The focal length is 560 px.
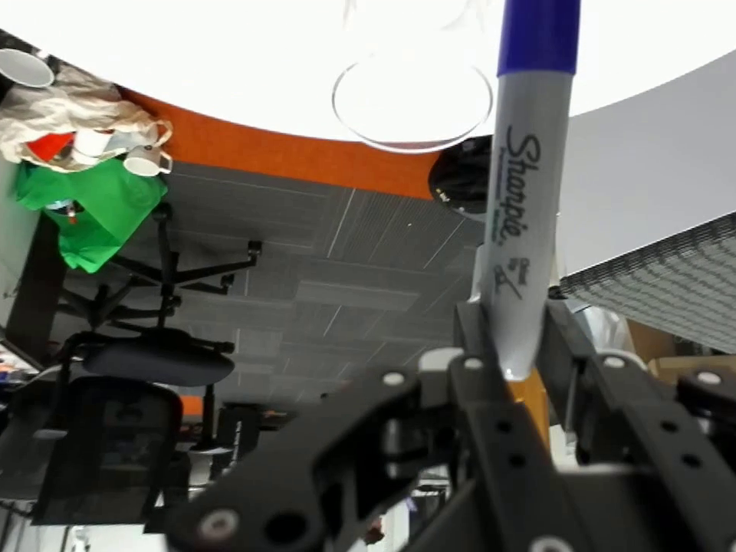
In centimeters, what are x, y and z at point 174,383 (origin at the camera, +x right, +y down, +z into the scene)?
(-77.7, 43.5, 233.3)

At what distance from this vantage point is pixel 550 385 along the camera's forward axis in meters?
0.153

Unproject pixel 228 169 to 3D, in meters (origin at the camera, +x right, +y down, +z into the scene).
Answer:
(-0.461, -0.357, 1.916)

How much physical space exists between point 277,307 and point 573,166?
2.210 m

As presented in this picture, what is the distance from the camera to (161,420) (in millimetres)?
2726

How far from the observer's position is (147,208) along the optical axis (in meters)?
1.913

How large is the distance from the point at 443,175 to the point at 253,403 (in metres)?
4.848

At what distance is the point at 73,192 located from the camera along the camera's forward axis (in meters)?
1.705

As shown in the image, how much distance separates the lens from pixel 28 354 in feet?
6.713

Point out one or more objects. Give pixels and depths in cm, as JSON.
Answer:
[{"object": "pen", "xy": [529, 192], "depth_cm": 14.4}]

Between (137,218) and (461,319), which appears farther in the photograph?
(137,218)

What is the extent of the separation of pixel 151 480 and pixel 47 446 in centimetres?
52.1

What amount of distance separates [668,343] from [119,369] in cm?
209.5

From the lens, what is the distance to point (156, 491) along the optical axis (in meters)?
2.647

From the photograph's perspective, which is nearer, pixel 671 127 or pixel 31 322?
pixel 671 127

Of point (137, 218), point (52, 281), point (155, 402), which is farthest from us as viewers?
point (155, 402)

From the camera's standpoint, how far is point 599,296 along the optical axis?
3.930 ft

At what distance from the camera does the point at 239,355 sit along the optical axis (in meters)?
4.197
